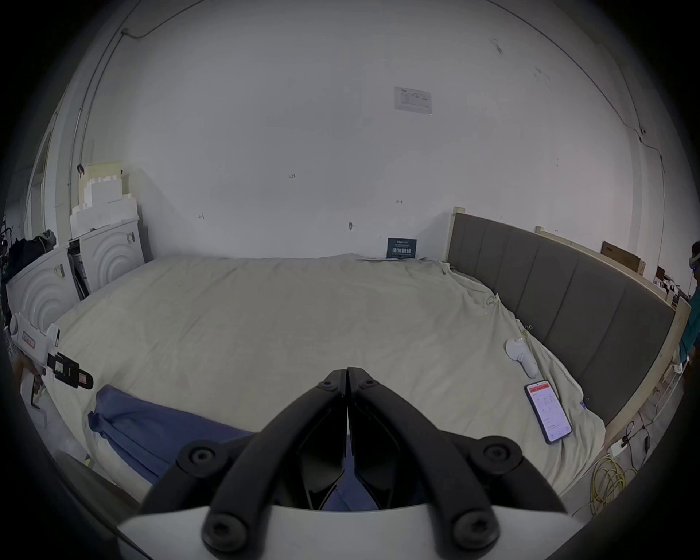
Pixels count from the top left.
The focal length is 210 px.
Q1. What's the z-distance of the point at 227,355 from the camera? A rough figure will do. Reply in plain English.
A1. Along the camera's viewing axis, the point at 227,355 is 420 millimeters out.

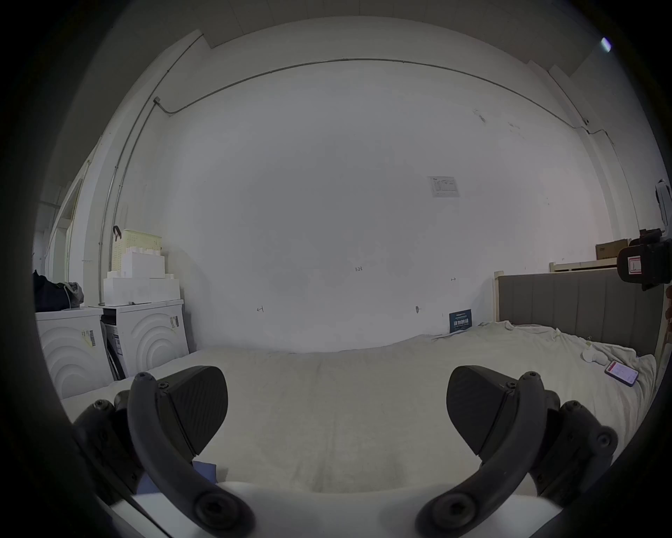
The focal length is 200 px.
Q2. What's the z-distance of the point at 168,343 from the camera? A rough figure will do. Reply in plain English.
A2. Along the camera's viewing axis, the point at 168,343 is 910 millimeters out.

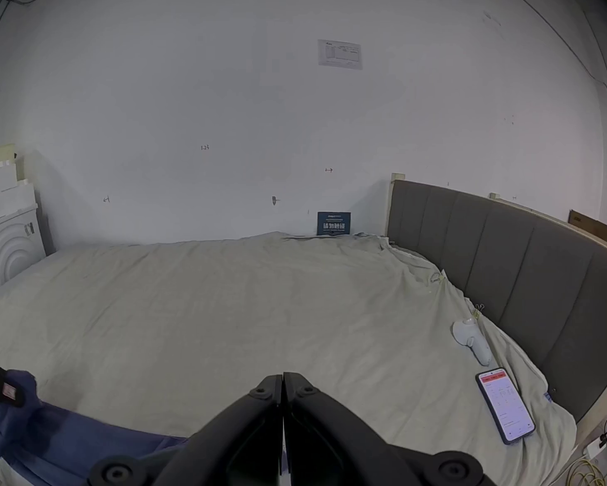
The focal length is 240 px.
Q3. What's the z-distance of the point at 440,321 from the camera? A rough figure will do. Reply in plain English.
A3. Along the camera's viewing axis, the point at 440,321 is 495 millimeters out.

